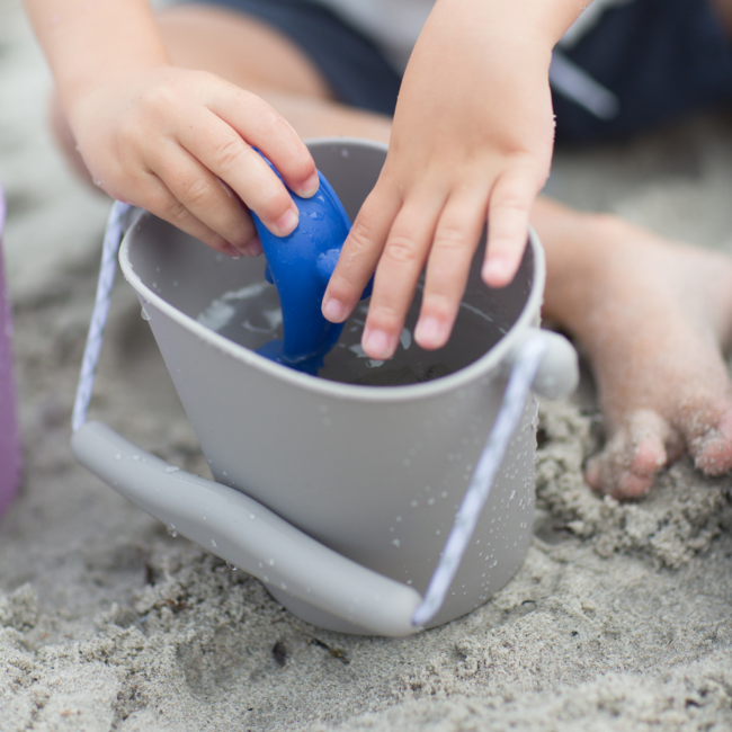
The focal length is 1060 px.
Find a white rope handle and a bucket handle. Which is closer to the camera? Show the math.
White rope handle: at (482, 478), depth ≈ 34.3 cm
Bucket handle: at (278, 536), depth ≈ 37.9 cm
Depths: 34.3 < 37.9
Closer to the camera: white rope handle
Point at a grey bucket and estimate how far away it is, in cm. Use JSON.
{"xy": [336, 439], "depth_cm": 35.2}
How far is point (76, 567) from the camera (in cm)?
49.3
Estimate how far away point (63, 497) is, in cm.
53.8
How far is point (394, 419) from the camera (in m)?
0.340
